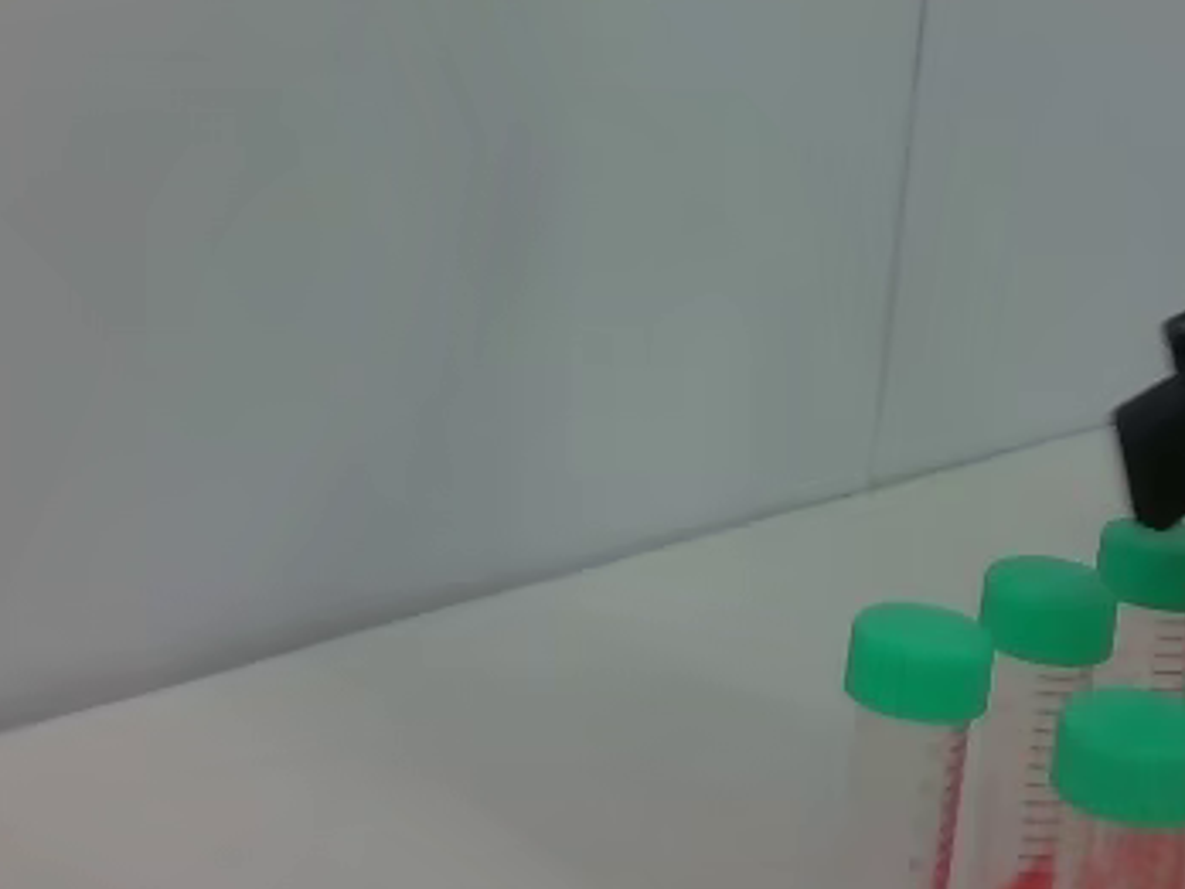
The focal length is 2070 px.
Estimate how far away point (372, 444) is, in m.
0.588
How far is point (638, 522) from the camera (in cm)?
67.4
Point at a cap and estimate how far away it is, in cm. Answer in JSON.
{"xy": [1139, 751], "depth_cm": 27.8}
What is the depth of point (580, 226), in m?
0.621
